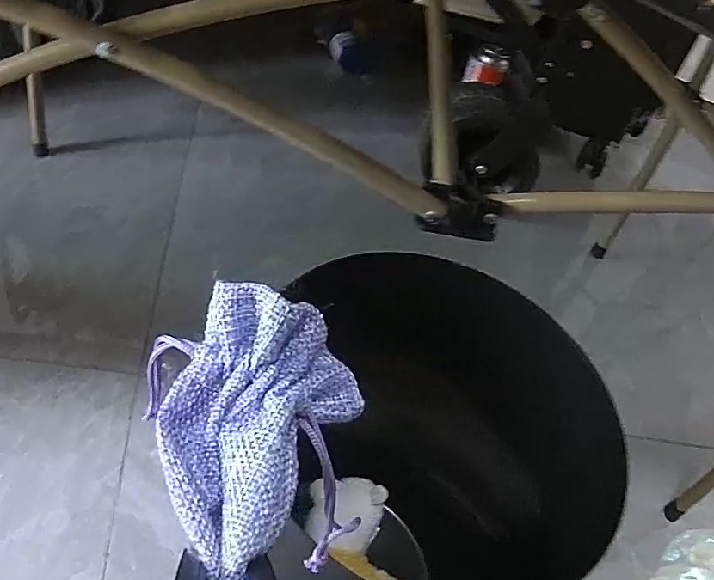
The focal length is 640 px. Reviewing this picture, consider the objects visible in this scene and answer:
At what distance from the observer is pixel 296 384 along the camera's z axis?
0.17 meters

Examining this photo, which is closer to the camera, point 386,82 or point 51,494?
point 51,494

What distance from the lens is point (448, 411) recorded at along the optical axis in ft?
1.53

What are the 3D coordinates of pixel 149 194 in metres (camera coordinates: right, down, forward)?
(-0.261, -0.128, 0.791)

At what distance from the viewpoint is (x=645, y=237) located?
1.05 m

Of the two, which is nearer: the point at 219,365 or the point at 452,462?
the point at 219,365

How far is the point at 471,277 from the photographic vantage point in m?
0.40

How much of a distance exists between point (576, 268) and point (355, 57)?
546 millimetres

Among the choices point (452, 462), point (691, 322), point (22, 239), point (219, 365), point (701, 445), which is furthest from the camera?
point (691, 322)

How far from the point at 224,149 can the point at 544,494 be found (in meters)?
0.68

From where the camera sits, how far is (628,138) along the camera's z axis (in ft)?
4.32

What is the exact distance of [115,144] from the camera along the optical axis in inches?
33.50

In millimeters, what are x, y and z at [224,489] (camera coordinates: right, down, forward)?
(-30, 46, 142)

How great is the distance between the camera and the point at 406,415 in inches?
19.16

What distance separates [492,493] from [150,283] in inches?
17.13

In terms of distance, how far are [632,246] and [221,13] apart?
89.7 centimetres

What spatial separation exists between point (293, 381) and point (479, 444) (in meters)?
0.32

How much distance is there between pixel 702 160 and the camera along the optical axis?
4.639 ft

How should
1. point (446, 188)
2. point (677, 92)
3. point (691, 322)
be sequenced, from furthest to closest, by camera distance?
point (691, 322), point (446, 188), point (677, 92)

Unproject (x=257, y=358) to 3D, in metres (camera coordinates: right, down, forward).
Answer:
(-0.026, 0.018, 0.166)

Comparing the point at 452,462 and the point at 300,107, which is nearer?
the point at 452,462

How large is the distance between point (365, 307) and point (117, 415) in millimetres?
297

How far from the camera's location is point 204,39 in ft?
3.73
